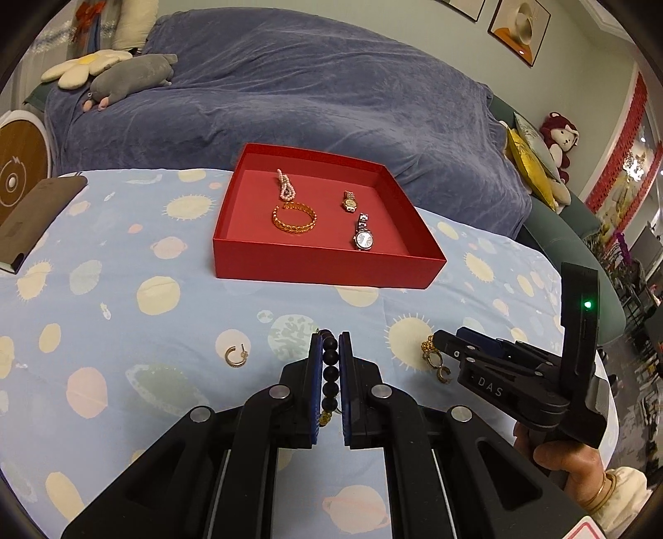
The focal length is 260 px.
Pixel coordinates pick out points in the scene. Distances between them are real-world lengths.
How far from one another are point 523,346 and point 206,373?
10.70 inches

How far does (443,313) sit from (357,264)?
126 mm

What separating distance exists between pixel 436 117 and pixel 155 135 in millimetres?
1234

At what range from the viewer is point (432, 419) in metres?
0.071

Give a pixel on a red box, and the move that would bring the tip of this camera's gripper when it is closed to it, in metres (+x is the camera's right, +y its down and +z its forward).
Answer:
(327, 274), offset (-0.006, -0.039, 0.122)

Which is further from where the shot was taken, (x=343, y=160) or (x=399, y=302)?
(x=343, y=160)

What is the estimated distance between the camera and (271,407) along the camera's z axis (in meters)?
0.071

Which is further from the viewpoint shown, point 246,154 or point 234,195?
point 246,154

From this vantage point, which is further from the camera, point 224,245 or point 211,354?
point 224,245

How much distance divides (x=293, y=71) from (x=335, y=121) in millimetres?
428

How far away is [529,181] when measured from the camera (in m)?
1.030

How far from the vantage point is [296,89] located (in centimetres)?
86.4

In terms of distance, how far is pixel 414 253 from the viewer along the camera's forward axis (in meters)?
0.329

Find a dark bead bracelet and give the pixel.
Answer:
(330, 368)

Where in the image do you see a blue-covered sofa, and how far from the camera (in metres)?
(290, 94), 0.850 metres

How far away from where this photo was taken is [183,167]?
683 millimetres

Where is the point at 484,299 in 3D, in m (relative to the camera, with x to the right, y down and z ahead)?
(0.220, 0.031, 0.327)

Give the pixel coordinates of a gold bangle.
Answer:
(294,219)

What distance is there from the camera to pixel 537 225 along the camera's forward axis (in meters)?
0.934

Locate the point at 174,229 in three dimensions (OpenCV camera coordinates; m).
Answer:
(-0.184, -0.057, 0.255)

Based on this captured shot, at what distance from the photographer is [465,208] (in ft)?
2.992

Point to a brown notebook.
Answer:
[37,216]
